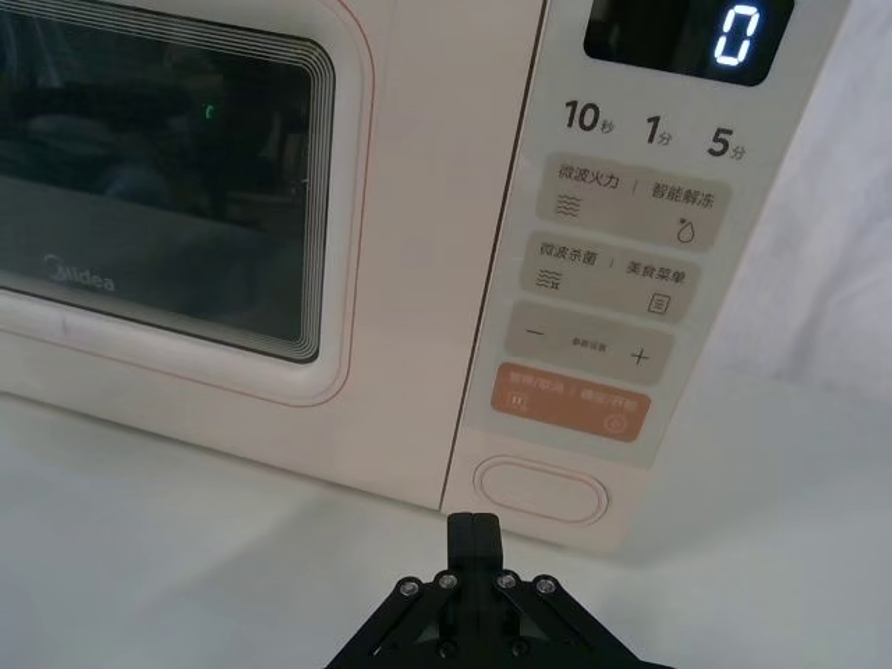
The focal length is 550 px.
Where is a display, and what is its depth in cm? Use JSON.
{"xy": [686, 36], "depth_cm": 15.2}
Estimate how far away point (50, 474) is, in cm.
24.8
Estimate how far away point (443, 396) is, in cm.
22.3
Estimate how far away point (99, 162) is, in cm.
21.3
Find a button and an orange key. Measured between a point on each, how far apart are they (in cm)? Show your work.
Button: pixel (542, 491), depth ~ 23.3 cm
Orange key: pixel (572, 402), depth ~ 21.1 cm
Offset in the image plane ~ 4.1 cm
Depth offset = 23.3 - 21.1 = 2.2 cm
Distance = sqrt(offset in the image plane**2 + depth offset**2) = sqrt(4.1**2 + 2.2**2) = 4.7 cm
